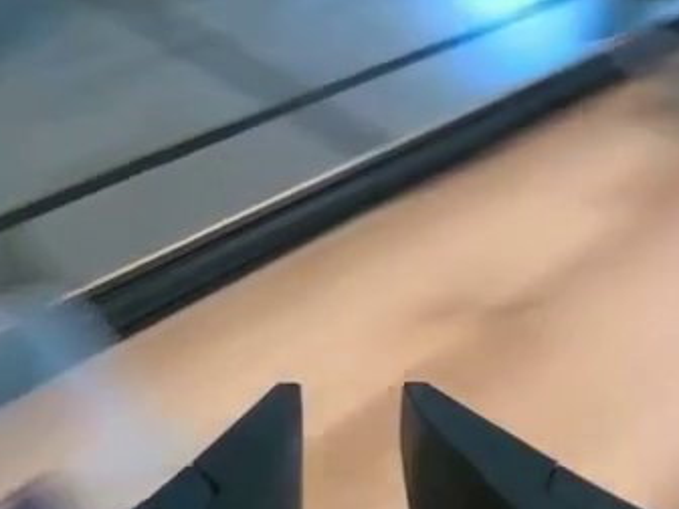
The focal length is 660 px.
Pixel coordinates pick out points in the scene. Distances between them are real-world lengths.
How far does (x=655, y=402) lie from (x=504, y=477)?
0.760 ft

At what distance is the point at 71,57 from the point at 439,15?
1540 millimetres

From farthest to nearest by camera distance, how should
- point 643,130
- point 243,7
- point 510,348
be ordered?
1. point 243,7
2. point 643,130
3. point 510,348

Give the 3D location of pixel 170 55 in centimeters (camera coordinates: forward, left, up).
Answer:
(256.9, 66.1, 77.2)

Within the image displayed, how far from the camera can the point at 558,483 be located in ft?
0.23

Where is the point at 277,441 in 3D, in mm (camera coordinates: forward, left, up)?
(80, 8, -23)

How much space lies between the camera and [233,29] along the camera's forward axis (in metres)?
2.77

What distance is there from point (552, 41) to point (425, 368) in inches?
107.12

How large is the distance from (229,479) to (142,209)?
71.29 inches

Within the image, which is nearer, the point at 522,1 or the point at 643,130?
the point at 643,130

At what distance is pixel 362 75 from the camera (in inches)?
96.39

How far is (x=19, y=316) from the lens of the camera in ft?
0.85

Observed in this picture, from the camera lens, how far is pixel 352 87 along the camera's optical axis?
236.9 cm

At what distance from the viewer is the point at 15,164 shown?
6.475ft

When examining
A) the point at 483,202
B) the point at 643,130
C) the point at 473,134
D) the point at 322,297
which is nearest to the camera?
the point at 322,297

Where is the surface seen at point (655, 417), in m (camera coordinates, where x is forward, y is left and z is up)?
(0.266, -0.126, -0.065)

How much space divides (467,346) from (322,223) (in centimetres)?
10.4

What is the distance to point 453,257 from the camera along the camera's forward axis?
0.34m

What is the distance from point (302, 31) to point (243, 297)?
261.9 centimetres

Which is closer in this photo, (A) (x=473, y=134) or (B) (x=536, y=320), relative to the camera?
(B) (x=536, y=320)

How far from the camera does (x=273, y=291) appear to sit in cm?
31.4

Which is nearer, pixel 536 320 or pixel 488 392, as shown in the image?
pixel 488 392

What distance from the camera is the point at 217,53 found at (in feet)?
8.49
